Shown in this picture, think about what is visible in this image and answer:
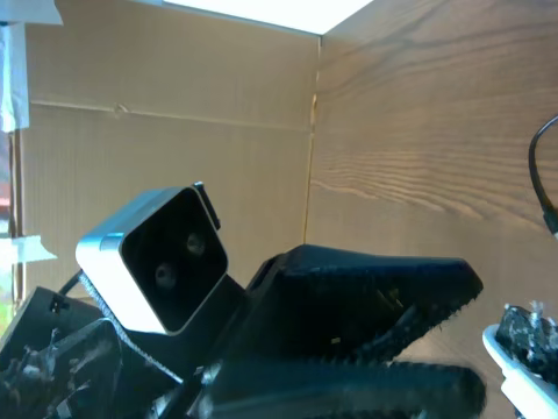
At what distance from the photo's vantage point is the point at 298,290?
16.6 centimetres

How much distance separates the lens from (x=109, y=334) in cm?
9.2

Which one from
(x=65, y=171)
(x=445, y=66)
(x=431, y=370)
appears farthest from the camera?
(x=65, y=171)

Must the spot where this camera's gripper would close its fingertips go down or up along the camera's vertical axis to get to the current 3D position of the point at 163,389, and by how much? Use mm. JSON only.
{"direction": "down", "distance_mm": 55}

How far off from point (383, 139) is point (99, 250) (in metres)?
0.56

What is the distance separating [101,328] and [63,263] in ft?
2.58

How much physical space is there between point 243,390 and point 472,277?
0.275 ft

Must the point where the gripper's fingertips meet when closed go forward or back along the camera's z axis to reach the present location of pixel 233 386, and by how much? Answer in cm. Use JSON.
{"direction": "forward", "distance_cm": 2.4}

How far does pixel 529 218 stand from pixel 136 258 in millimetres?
391

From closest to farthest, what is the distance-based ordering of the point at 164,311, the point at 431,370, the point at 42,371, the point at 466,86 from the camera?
the point at 42,371, the point at 431,370, the point at 164,311, the point at 466,86

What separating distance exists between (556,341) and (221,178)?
80.1 cm

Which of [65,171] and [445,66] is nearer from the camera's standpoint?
[445,66]

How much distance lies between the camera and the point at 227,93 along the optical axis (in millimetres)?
820

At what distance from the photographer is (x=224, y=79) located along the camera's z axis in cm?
81.5

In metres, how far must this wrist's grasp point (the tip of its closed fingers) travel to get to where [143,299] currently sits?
0.06

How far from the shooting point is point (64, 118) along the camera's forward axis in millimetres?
735

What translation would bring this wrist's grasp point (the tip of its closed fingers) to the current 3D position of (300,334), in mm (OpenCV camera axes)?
(5, 21, 71)

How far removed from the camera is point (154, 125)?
2.575 feet

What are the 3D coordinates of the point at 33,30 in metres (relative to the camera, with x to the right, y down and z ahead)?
(-0.447, -0.325, 0.702)

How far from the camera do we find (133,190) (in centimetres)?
78.9

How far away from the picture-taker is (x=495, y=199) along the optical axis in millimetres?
412

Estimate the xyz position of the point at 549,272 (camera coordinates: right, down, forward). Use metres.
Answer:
(0.263, 0.062, 0.352)

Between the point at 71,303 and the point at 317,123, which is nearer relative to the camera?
the point at 71,303

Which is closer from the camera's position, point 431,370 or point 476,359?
point 431,370

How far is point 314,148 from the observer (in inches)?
35.03

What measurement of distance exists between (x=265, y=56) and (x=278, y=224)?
381mm

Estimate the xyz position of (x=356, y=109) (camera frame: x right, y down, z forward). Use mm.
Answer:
(148, -189, 711)
